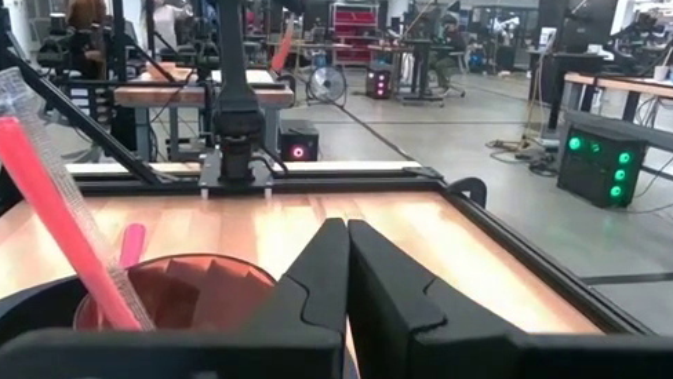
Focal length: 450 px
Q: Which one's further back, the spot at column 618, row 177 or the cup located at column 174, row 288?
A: The spot at column 618, row 177.
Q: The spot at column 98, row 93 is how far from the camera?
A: 188.2 centimeters.
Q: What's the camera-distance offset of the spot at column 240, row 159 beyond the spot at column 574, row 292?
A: 23.5 centimeters.
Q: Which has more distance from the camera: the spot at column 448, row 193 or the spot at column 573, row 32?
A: The spot at column 573, row 32.
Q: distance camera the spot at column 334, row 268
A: 7.7 centimeters.
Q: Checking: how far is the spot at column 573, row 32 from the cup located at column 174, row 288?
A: 409.7 centimeters.
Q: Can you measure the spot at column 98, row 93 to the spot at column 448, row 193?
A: 170.0 centimeters.
